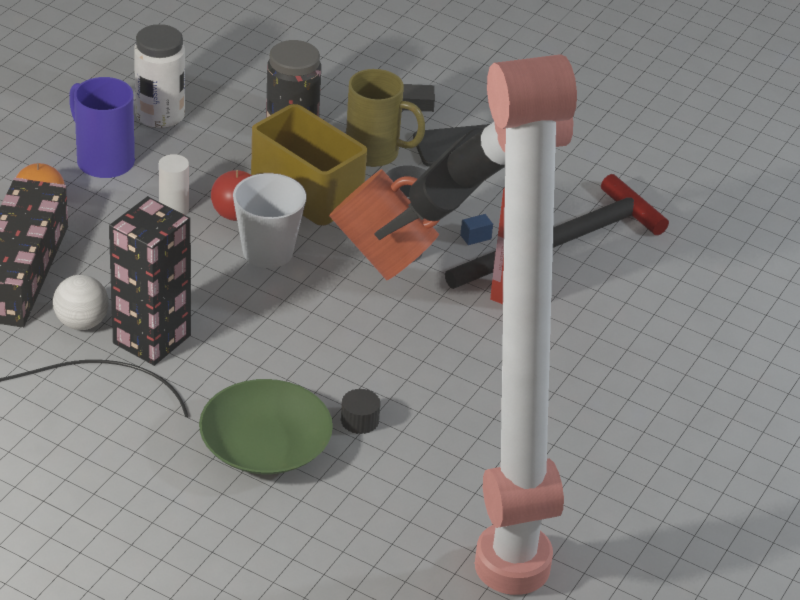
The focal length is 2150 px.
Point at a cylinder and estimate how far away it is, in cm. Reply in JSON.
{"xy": [174, 182], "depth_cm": 274.4}
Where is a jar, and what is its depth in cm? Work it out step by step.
Position in the image: (293, 77)
Edges: (293, 103), (295, 40)
Span in the image = √((295 − 293)² + (103 − 40)²) = 63 px
Physical span ≈ 8.6 cm
Depth = focal length × physical span / span in the image = 2150 × 8.6 / 63 = 293.5 cm
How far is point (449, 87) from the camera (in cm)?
304.1
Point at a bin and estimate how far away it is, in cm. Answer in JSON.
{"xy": [309, 158], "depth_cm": 287.4}
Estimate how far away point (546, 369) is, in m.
2.200
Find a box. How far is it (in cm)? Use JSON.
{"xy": [28, 244], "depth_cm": 261.9}
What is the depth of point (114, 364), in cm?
256.8
